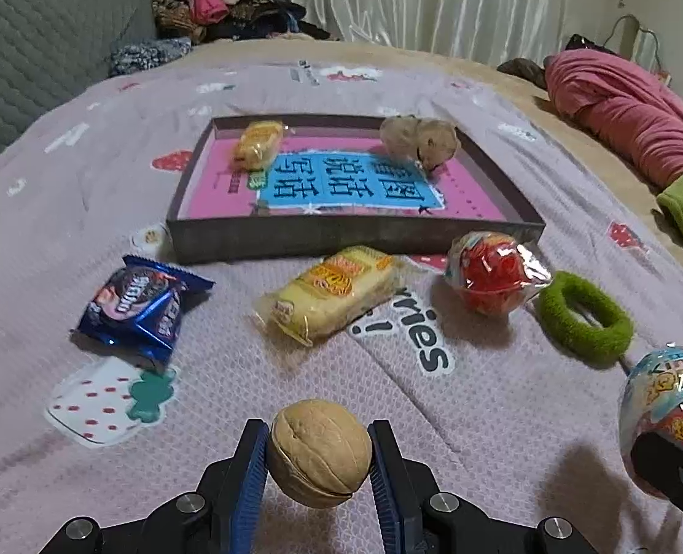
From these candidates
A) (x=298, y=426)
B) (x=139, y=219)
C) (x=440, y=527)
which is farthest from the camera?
(x=139, y=219)

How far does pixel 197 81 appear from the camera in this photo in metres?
0.647

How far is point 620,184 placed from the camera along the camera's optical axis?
531mm

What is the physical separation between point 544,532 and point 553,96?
1.109 m

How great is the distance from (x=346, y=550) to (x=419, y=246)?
0.219 meters

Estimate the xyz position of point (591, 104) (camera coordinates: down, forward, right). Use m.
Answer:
(-0.460, 0.732, 0.626)

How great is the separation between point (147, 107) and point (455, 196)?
1.625 ft

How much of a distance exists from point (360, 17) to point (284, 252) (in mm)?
2453

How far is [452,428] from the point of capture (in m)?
0.169

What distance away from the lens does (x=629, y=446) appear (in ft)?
0.370

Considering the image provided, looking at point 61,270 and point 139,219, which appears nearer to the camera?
point 61,270

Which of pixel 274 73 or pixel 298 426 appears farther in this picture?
pixel 274 73

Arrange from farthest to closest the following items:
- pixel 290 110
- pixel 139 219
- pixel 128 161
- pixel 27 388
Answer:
pixel 290 110
pixel 128 161
pixel 139 219
pixel 27 388

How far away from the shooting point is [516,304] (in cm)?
20.9

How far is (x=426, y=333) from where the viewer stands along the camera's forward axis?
0.222 m

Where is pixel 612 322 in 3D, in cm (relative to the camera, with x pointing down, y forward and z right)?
(2.5, 22.2, 19.6)

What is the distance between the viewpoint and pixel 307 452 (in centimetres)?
9.5

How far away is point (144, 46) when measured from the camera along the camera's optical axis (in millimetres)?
994

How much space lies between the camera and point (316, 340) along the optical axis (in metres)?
0.211

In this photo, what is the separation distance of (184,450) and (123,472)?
0.106 ft

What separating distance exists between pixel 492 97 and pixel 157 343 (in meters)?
0.854

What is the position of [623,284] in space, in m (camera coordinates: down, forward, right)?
(-0.004, 0.282, 0.262)
